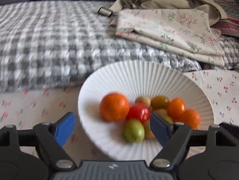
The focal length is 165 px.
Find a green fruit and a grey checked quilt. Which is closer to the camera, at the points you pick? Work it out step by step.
Green fruit: pixel (134, 130), depth ≈ 20.0 cm
Grey checked quilt: pixel (26, 51), depth ≈ 29.7 cm
Compare the depths: 20.0 < 29.7
Closer to the camera: green fruit
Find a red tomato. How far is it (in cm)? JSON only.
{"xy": [138, 112], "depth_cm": 23.1}
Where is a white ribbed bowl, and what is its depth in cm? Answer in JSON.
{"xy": [159, 73], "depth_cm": 31.1}
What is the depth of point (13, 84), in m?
0.274
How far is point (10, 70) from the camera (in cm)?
27.6
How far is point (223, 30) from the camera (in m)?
0.484
